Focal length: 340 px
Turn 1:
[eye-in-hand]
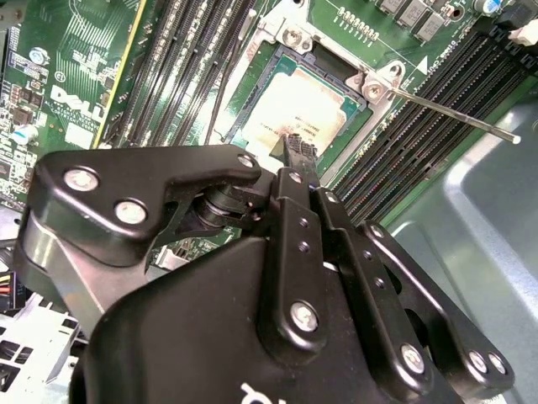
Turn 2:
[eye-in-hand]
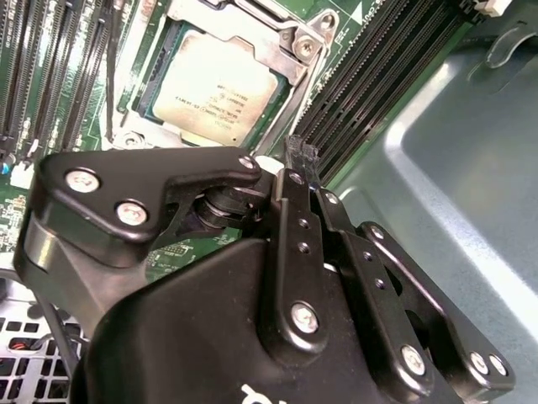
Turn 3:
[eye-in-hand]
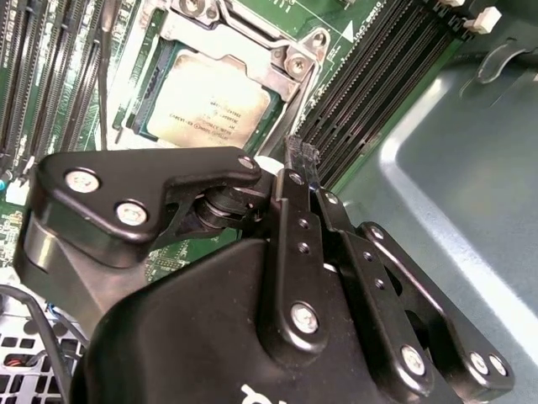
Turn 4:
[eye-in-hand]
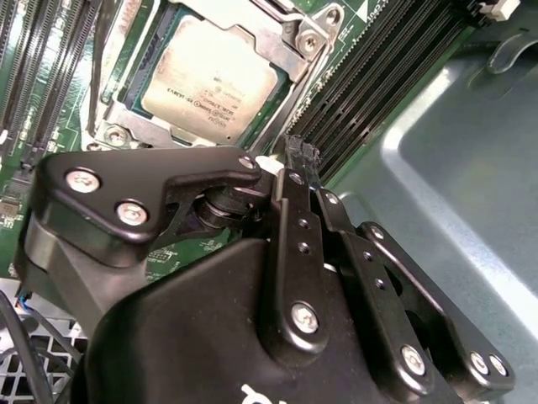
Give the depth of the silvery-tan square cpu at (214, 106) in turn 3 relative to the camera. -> approximately 5.4 inches
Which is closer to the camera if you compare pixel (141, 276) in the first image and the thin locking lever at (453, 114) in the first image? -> pixel (141, 276) in the first image
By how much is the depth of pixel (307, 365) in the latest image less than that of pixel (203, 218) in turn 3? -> 1.8 inches
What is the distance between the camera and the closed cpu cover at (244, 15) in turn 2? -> approximately 4.8 inches
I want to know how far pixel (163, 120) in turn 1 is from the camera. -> approximately 6.8 inches
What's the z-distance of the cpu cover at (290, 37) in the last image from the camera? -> approximately 4.9 inches
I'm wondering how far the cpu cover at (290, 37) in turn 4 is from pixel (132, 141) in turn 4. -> approximately 2.9 inches
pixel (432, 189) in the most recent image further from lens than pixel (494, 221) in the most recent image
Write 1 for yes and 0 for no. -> 1
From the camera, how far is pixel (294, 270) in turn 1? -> approximately 3.0 inches
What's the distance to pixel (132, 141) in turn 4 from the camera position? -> approximately 5.3 inches
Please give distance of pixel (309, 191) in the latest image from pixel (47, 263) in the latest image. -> approximately 3.2 inches
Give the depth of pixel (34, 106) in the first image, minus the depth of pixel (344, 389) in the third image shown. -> 4.3 inches
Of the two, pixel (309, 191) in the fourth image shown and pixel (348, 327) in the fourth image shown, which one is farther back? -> pixel (309, 191) in the fourth image shown
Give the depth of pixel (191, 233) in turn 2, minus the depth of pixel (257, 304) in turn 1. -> 1.3 inches
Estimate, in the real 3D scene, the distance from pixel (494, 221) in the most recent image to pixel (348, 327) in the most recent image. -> approximately 3.3 inches
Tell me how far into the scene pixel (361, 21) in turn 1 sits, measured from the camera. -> approximately 5.8 inches
